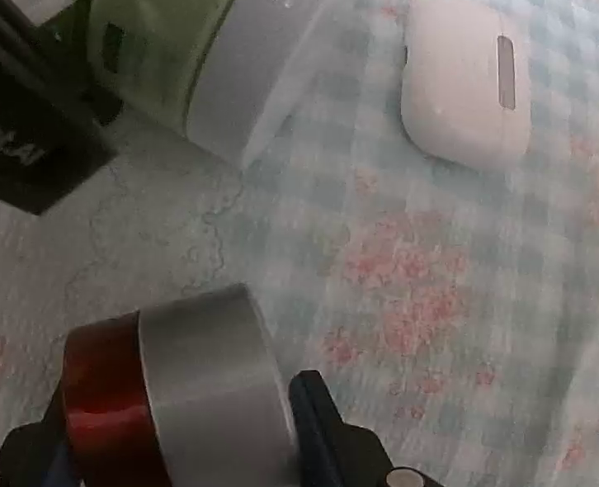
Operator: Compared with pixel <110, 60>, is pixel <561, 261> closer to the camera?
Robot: No
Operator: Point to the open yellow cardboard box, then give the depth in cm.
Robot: No open yellow cardboard box in view, so I can't say.
